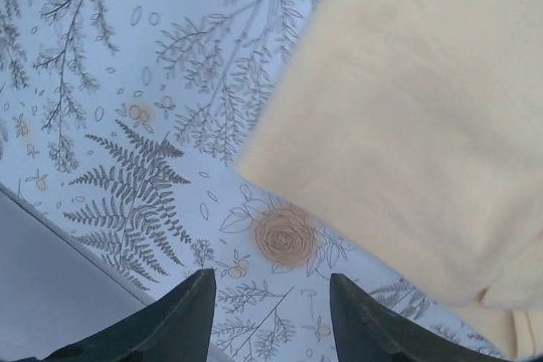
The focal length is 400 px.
Assume the gripper stays where it is. Does the bare floral table covering located at (x=114, y=103) need to move right to align with it?
A: No
B: Yes
B
In the frame, is the cloth located at (x=430, y=123) right or left of the jaws?
A: right
B: left
A
With a forward move of 7.9 cm, do the fingertips end up beyond where they'd be level with the bare floral table covering located at (x=114, y=103)?
A: No
B: Yes
A
